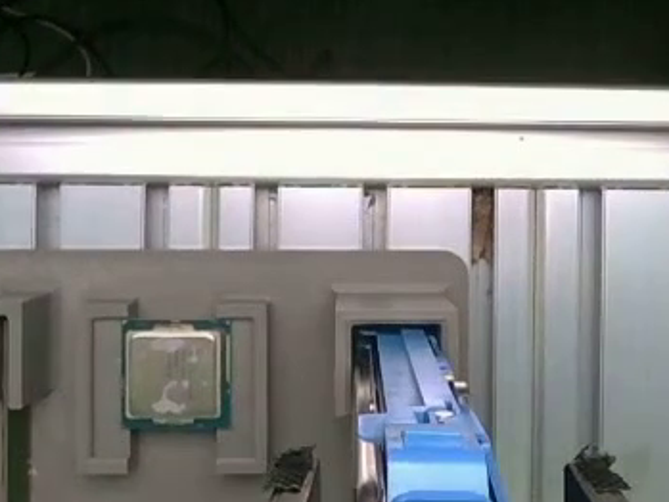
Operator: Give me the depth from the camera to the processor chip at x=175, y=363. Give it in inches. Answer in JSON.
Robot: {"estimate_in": 10.0}
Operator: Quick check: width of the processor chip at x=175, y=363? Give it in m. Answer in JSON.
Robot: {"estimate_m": 0.036}
